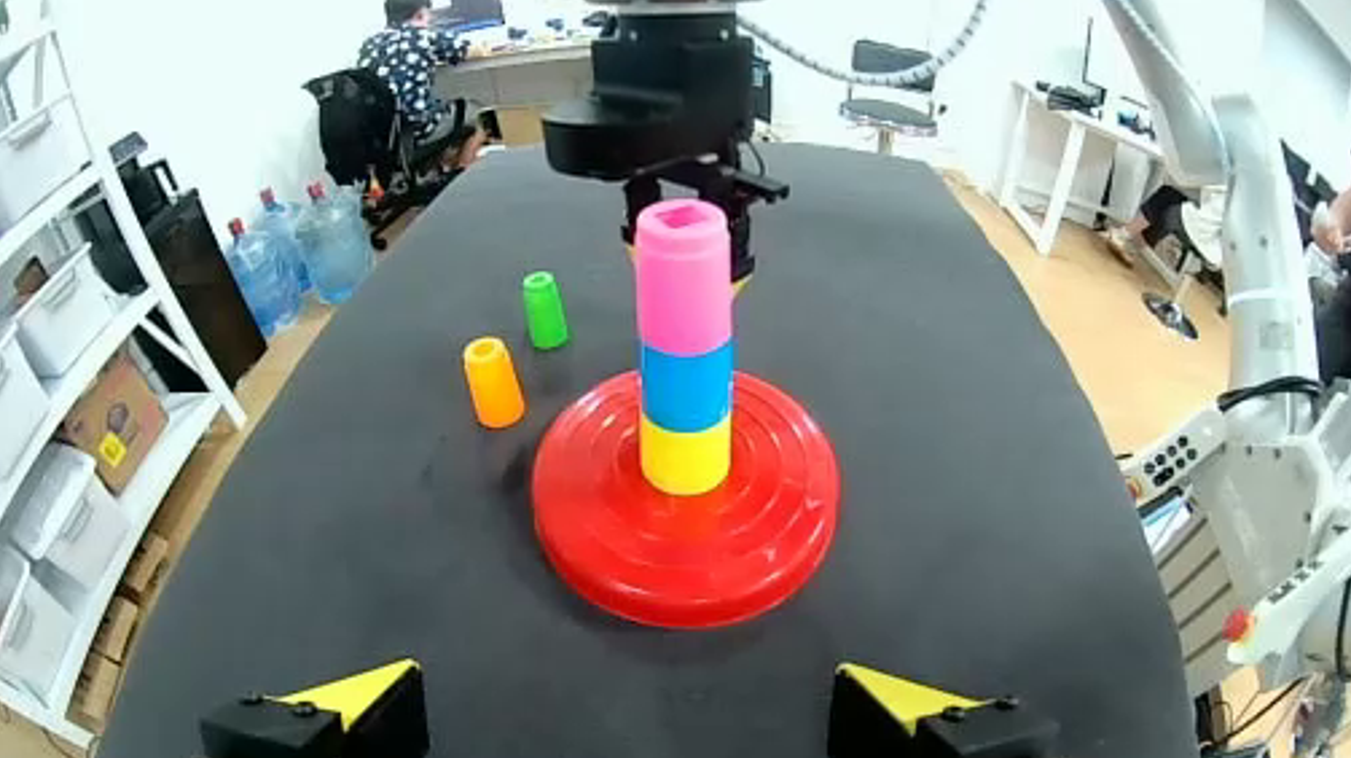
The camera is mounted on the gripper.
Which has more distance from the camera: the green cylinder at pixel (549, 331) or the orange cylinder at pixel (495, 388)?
green cylinder

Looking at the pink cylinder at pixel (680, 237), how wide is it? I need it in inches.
1.5

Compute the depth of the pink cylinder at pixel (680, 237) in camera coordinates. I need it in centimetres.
19.6

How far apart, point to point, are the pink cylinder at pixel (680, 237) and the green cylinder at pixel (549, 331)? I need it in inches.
8.9

